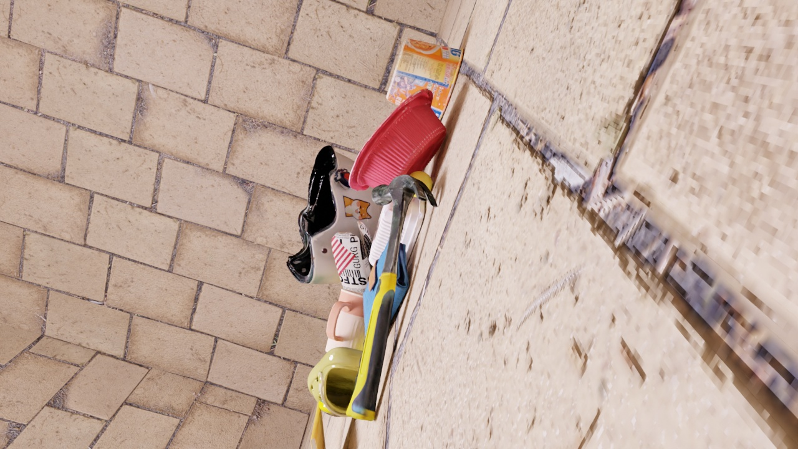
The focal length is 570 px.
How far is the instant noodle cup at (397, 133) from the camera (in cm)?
88.9
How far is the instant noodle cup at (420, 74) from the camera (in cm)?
109.2
